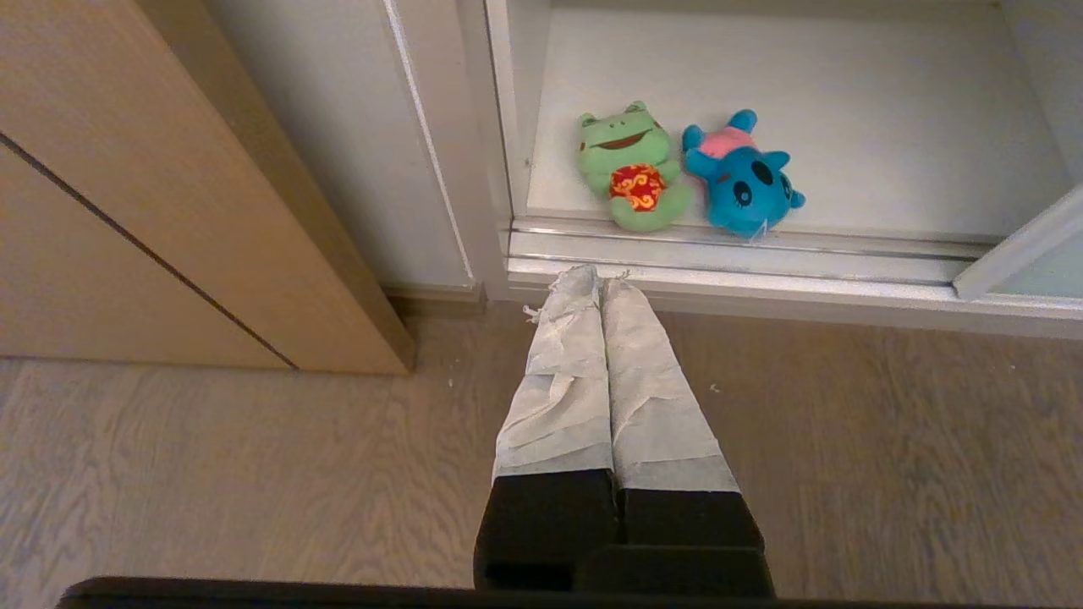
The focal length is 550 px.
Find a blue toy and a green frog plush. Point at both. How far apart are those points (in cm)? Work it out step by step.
Blue toy: at (754, 197), depth ≈ 67.9 cm
Green frog plush: at (629, 170), depth ≈ 71.7 cm
Offset in the image plane ≈ 15.4 cm
Depth offset = 71.7 − 67.9 = 3.8 cm
Straight-line distance = √(offset in the image plane² + depth offset²) = √(15.4² + 3.8²) = 15.9 cm
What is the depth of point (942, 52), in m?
0.892
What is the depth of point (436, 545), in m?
0.668
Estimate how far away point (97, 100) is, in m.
0.297
